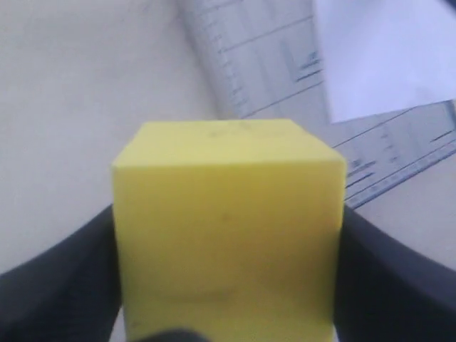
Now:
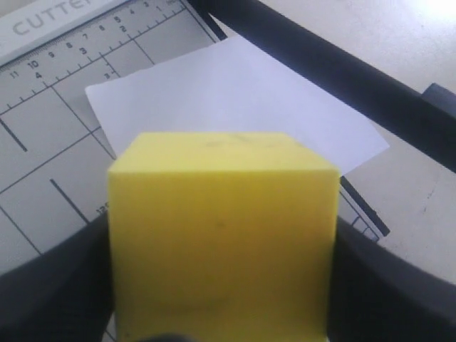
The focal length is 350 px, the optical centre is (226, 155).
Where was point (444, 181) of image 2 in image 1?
out of view
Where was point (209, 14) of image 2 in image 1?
out of view
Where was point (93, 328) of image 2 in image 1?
on the gripper
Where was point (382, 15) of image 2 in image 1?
out of view
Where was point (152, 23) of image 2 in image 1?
out of view
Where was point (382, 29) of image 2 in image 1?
out of view
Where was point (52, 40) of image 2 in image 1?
out of view
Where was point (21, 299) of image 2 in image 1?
on the gripper
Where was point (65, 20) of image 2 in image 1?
out of view
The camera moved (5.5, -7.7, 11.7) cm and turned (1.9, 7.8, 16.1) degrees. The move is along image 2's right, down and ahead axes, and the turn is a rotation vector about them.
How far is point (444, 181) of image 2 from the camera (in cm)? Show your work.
Match in image 1: out of view, so can't triangulate
Depth by eye ≈ 28.2 cm
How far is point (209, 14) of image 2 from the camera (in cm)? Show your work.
Match in image 1: out of view, so can't triangulate
Depth by eye ≈ 20.8 cm
